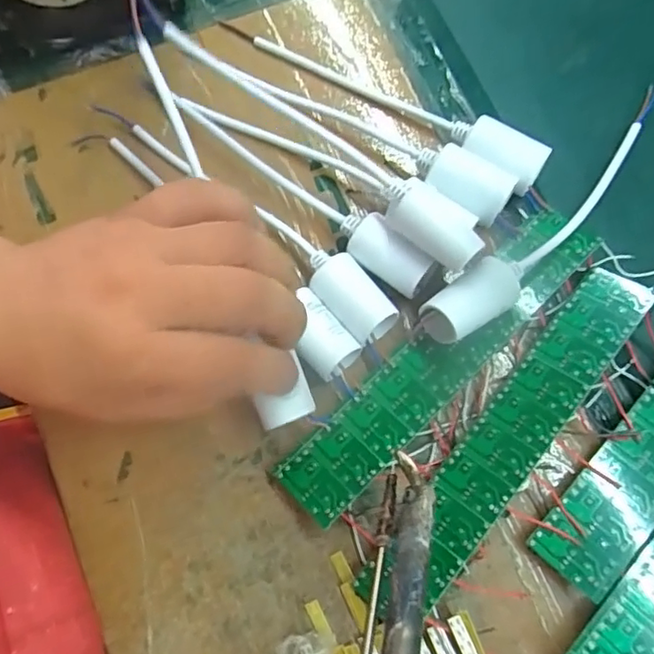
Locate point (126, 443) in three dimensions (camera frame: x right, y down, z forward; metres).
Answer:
(-0.103, 0.060, 0.304)

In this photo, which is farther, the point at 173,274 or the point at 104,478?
the point at 104,478

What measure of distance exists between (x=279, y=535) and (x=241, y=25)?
11.76 inches

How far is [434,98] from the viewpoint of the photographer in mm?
353

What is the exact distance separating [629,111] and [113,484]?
0.354 m

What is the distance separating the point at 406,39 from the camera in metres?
0.363

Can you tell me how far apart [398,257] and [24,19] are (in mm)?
263

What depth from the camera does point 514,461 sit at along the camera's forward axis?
276mm

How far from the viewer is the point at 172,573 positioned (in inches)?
11.25

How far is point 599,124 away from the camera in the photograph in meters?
0.339

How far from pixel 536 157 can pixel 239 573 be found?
262 millimetres

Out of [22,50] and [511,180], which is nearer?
[511,180]

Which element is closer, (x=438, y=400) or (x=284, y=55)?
(x=438, y=400)

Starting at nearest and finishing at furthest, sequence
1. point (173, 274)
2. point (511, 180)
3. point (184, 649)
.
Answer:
point (173, 274)
point (184, 649)
point (511, 180)

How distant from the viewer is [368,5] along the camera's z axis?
0.369 metres

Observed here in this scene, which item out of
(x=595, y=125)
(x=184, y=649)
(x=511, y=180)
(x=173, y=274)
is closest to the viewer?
(x=173, y=274)

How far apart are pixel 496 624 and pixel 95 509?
0.202 m

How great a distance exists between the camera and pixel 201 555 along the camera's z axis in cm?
28.8

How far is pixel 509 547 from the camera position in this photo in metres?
0.284

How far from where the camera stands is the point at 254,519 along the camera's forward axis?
0.292m

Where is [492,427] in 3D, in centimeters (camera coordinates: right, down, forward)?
(8.2, 5.0, 28.7)

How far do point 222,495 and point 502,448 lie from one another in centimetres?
14.0

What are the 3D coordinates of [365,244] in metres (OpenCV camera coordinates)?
(0.019, -0.042, 0.299)
